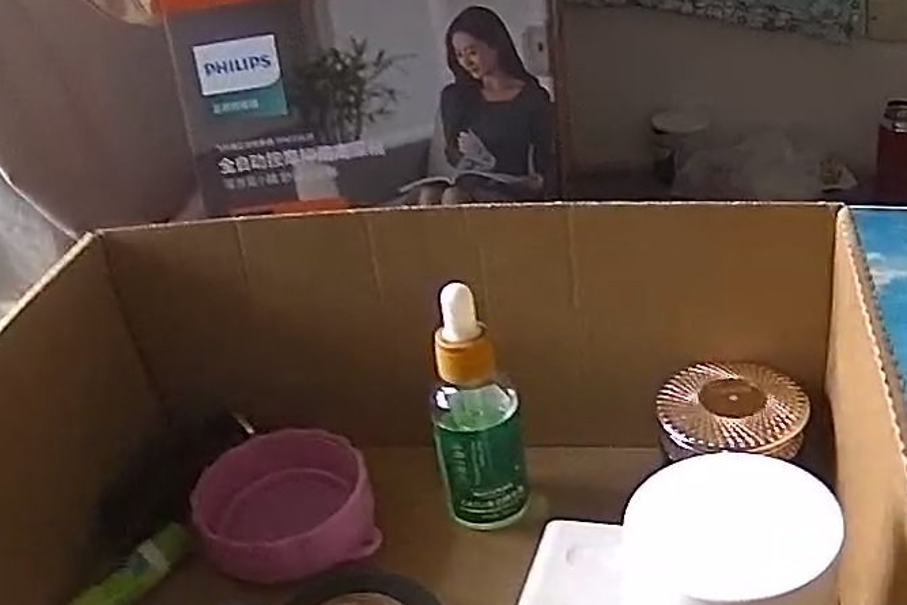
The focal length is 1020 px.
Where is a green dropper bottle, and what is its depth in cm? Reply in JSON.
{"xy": [475, 449], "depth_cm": 37.6}
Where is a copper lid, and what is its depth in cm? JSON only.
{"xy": [730, 408], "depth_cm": 38.0}
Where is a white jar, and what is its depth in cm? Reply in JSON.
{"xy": [733, 564], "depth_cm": 22.7}
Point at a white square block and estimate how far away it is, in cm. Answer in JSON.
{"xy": [574, 592], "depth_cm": 33.3}
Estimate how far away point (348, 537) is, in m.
0.380
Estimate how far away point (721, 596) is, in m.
0.220
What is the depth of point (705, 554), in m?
0.231
